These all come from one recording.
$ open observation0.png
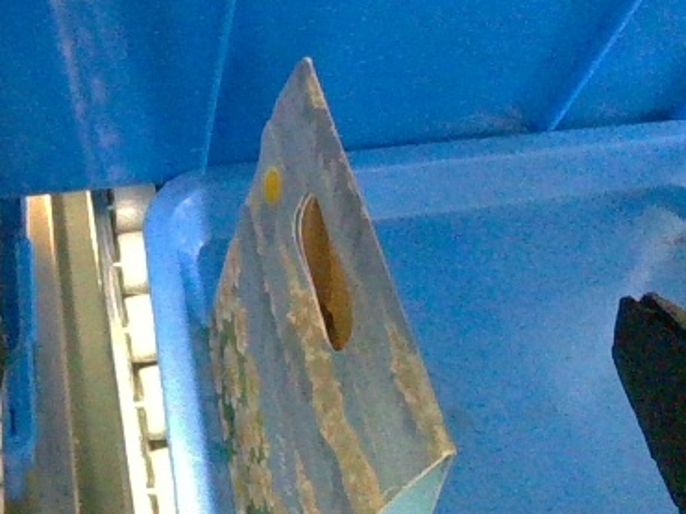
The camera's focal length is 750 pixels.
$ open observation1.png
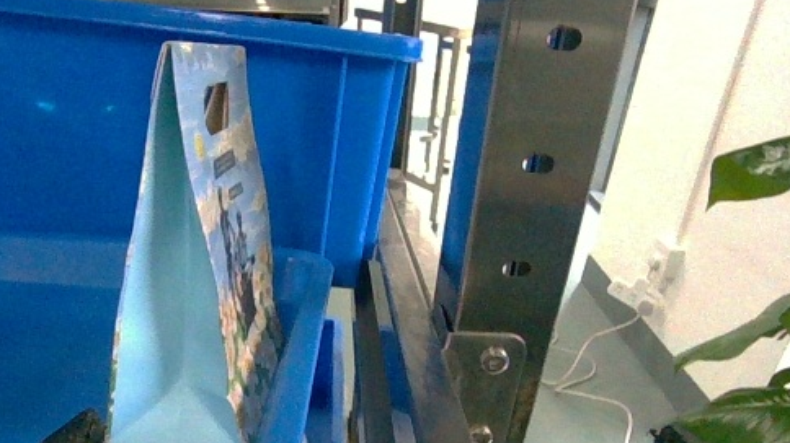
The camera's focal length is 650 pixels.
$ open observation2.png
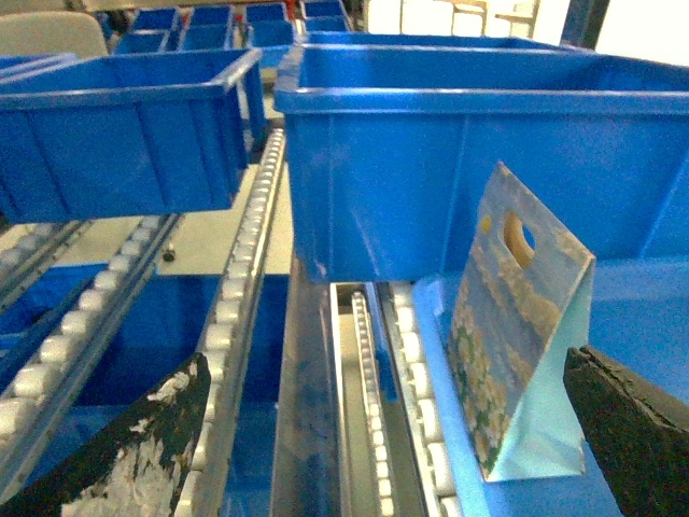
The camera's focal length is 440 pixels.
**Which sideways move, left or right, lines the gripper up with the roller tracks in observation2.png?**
left

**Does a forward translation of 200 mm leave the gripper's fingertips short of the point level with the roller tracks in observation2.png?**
yes

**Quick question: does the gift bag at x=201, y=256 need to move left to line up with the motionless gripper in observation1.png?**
no

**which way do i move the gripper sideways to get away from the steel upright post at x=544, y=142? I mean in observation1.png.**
left

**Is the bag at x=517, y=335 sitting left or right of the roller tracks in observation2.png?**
right

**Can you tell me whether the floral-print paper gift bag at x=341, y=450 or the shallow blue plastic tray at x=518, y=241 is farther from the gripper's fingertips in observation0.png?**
shallow blue plastic tray

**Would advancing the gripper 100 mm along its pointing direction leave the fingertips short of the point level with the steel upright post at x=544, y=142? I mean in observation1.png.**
yes

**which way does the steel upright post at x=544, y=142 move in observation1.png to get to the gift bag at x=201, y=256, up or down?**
down

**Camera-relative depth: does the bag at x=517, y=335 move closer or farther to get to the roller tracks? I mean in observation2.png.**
farther

